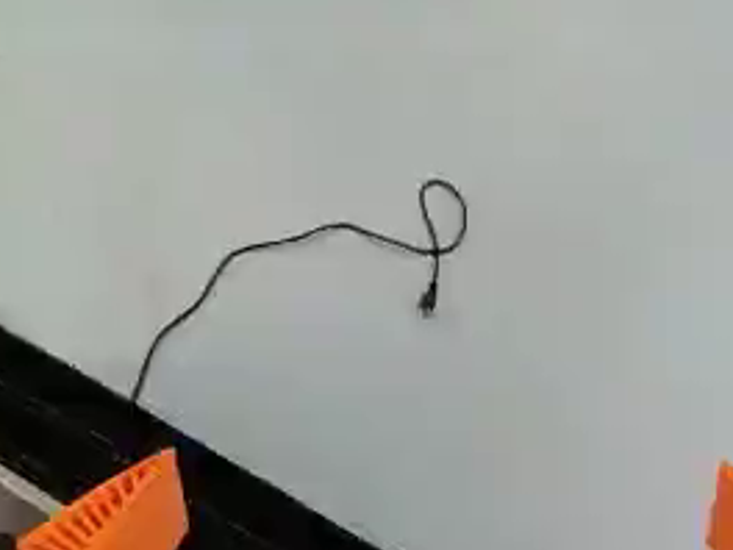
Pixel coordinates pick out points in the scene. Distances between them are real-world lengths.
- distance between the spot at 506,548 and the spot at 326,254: 61 cm
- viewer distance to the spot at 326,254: 125 cm
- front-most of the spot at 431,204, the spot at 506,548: the spot at 506,548
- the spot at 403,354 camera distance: 115 cm
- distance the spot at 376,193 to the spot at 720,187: 70 cm
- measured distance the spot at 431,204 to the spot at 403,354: 32 cm
